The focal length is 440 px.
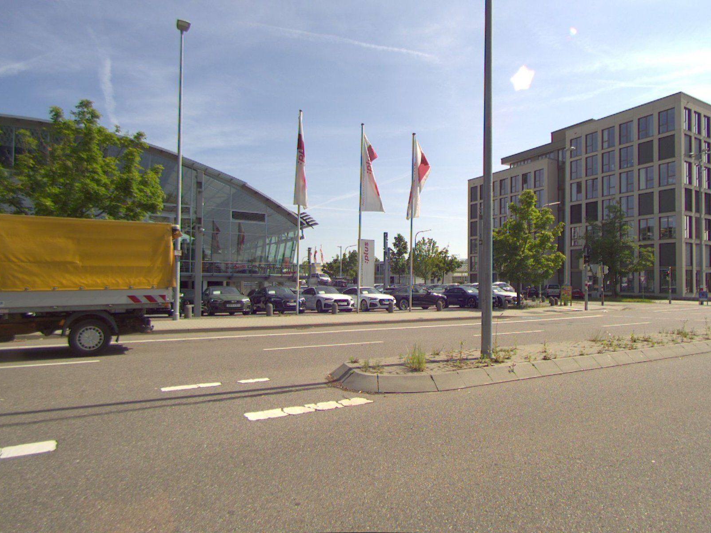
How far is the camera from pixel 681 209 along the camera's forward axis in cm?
5720

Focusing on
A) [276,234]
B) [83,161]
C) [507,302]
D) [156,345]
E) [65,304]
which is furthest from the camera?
[276,234]

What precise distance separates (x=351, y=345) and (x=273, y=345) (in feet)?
5.54

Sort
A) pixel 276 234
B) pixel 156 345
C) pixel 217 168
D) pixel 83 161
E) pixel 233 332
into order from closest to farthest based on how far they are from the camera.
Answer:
pixel 156 345 → pixel 233 332 → pixel 83 161 → pixel 217 168 → pixel 276 234

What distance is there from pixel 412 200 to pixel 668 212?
5353cm

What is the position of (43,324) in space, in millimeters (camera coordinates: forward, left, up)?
(8546, 5951, -1068)

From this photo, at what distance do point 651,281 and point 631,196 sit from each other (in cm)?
1202

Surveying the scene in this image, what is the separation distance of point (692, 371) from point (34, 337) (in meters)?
11.5

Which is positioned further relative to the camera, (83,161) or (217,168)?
(217,168)

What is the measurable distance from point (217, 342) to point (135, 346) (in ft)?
5.36

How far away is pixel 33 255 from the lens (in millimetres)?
7982

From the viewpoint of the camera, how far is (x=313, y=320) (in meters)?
15.8

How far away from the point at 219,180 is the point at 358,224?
65.2 ft

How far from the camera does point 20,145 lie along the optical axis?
14645mm

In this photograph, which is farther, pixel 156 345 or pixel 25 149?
pixel 25 149

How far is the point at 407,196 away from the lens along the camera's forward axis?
22.8 m

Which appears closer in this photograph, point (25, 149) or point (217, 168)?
point (25, 149)

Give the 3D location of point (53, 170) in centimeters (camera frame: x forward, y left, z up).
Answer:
(1483, 996, 306)

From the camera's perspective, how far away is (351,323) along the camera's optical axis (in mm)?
15480

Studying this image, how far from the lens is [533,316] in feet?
60.6

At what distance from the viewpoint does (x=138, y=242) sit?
888cm

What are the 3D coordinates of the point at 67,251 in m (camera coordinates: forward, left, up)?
(8.25, 5.31, 0.27)

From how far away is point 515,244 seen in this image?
2502 cm
